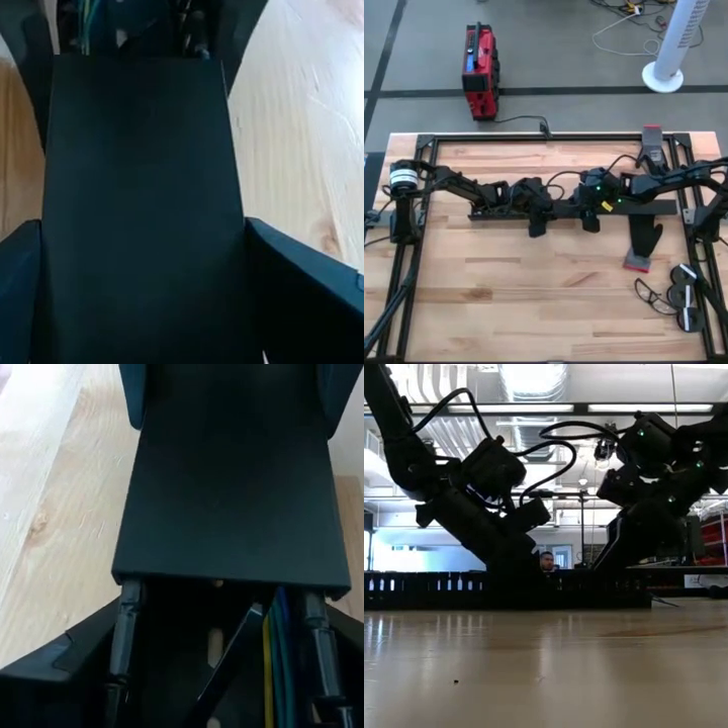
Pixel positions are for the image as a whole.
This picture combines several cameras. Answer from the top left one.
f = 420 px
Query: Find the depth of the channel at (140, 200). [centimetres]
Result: about 9.7 cm
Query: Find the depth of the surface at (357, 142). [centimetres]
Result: about 18.9 cm
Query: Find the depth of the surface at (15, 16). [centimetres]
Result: about 12.3 cm
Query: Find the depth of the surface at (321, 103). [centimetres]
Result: about 19.4 cm
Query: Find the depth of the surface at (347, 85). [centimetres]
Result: about 20.2 cm
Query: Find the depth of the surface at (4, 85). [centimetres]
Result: about 16.5 cm
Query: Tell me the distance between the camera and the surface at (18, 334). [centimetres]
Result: about 7.5 cm
